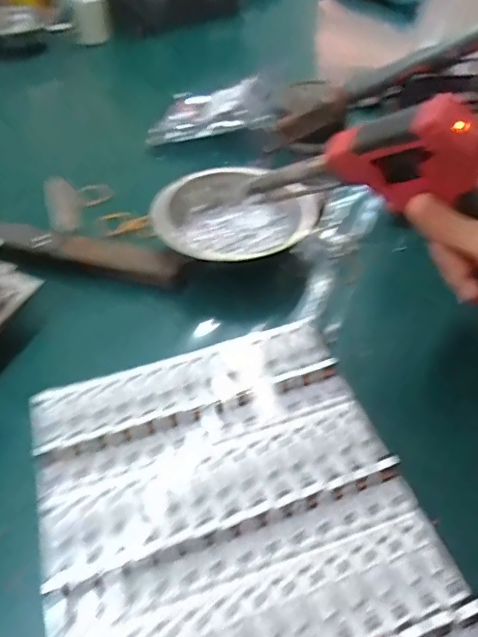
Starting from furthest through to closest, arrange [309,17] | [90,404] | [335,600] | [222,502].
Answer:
1. [309,17]
2. [90,404]
3. [222,502]
4. [335,600]

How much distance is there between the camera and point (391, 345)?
0.35 m

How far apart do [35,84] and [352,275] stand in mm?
762

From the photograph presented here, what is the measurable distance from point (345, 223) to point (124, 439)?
11.04 inches

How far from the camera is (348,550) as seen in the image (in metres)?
0.26

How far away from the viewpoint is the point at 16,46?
832 millimetres

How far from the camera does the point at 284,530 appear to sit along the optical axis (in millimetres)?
266

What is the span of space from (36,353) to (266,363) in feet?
0.66

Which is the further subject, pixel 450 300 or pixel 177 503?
pixel 450 300

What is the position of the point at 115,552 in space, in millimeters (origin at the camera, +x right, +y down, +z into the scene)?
(-66, 123, 263)

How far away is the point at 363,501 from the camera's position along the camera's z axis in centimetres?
27.7

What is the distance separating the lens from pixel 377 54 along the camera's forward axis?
43.43 inches

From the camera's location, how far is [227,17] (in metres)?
1.05

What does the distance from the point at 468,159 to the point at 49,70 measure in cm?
83.5

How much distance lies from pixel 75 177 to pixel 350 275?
2.507 feet

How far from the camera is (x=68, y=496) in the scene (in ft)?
0.93

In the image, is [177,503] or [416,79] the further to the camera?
[416,79]

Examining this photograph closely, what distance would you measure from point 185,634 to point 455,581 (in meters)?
0.14

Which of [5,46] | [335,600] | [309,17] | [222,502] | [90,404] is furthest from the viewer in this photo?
[309,17]

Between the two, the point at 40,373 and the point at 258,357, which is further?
the point at 40,373

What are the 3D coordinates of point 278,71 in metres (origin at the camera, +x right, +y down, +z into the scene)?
(0.100, -0.625, 1.258)

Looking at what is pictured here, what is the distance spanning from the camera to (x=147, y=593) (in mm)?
251

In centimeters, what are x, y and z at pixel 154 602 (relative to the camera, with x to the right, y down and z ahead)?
(-4.2, 14.2, 24.8)
